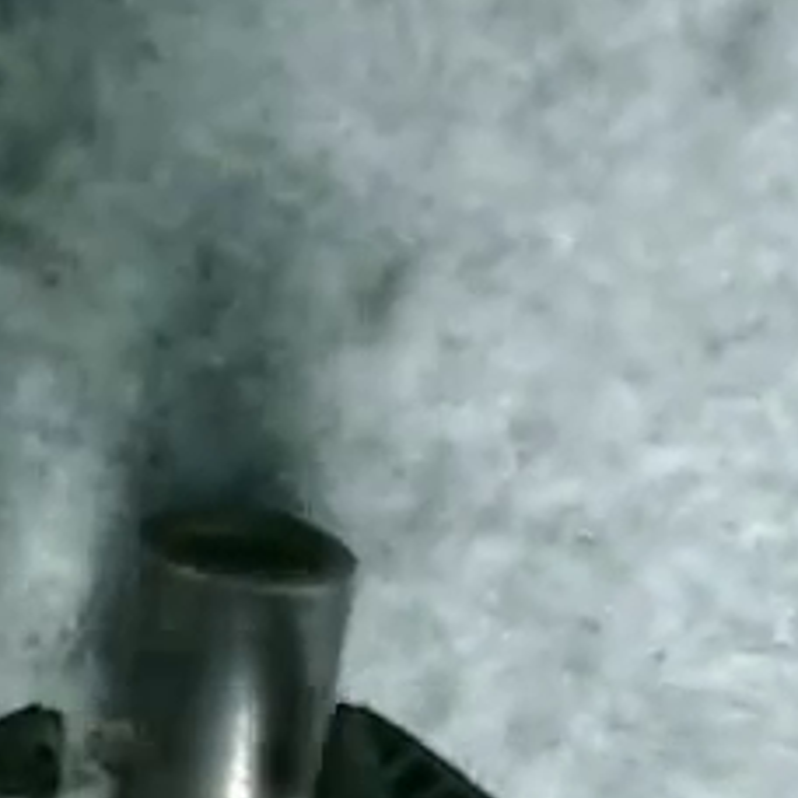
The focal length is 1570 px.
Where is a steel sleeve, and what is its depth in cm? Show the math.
Position in the image: (229, 743)
Edges: (113, 720), (324, 751)
Apparent span = sqrt((324 - 113)**2 + (751 - 720)**2) = 213 px
Actual span ~ 1.7 cm
Depth = focal length * actual span / apparent span = 1570 * 1.7 / 213 = 12.5 cm
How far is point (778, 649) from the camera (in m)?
0.14
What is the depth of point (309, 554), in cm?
12.6
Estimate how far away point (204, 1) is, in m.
0.12
